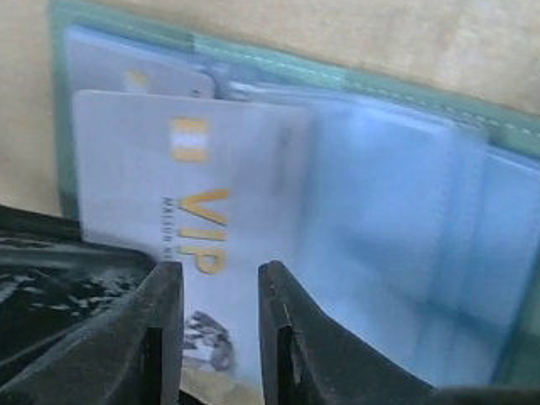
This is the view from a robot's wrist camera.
How far to the side of the end effector does the card near (189,179) lie in inches? Return JSON. Positive means right.
Answer: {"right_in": -0.3}
What forward distance along the tool axis separates the fingertips from the card near (189,179) in inches? Return JSON.
Answer: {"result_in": 0.9}
